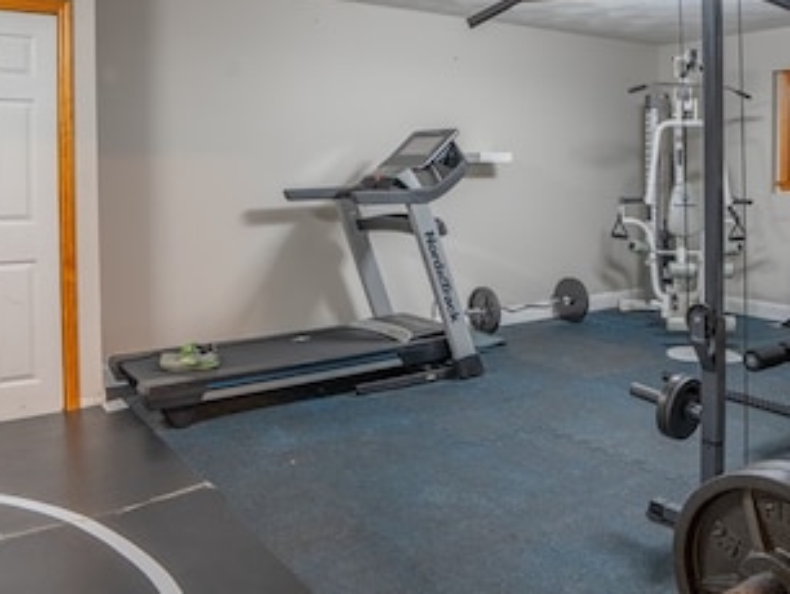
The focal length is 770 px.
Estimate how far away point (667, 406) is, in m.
2.627
